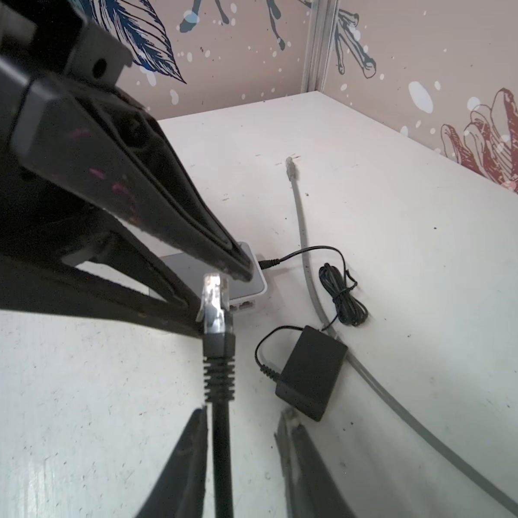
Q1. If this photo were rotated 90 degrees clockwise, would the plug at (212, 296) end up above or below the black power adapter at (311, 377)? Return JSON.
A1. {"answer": "above"}

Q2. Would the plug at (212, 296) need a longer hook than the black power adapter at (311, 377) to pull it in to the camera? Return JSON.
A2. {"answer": "no"}

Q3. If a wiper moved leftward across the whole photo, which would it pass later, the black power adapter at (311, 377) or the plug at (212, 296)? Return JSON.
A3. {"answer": "the plug"}

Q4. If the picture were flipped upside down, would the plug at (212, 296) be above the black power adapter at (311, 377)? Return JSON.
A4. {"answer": "no"}

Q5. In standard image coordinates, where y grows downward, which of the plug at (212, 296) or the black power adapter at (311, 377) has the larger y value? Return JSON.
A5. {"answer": "the black power adapter"}

